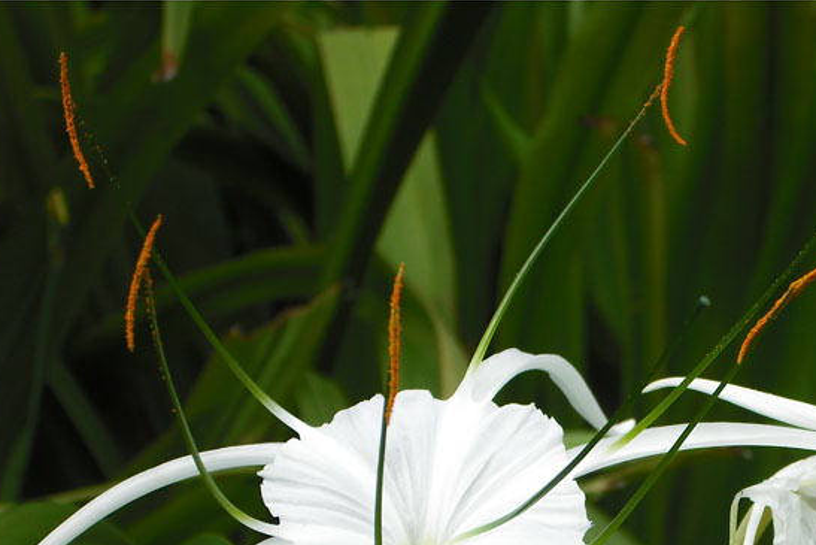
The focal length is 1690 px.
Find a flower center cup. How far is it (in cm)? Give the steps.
Location: (427, 500)
Edges: (266, 503), (582, 494)
Size in the image = sqrt((582 - 266)**2 + (503 - 494)**2) = 316 px
True size ~ 6.9 cm
Distance = focal length * true size / size in the image = 1690 * 6.9 / 316 = 36.9 cm
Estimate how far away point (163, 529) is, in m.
0.55
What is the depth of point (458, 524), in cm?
36.7
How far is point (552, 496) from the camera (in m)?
0.36
